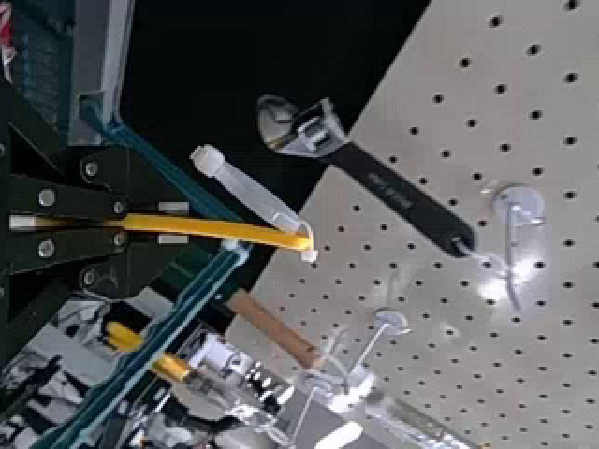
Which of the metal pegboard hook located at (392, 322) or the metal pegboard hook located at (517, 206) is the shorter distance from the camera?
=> metal pegboard hook located at (517, 206)
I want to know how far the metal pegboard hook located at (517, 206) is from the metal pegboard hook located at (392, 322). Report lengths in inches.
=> 7.0
